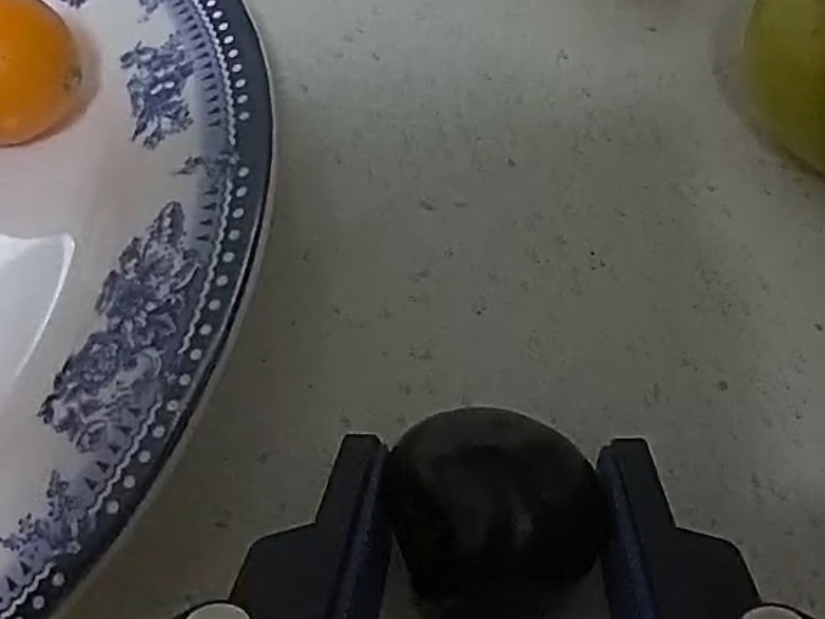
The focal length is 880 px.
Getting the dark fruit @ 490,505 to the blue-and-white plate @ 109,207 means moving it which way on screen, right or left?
Left.
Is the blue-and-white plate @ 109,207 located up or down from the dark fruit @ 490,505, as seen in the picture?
Up.
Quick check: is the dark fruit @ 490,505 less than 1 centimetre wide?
No.
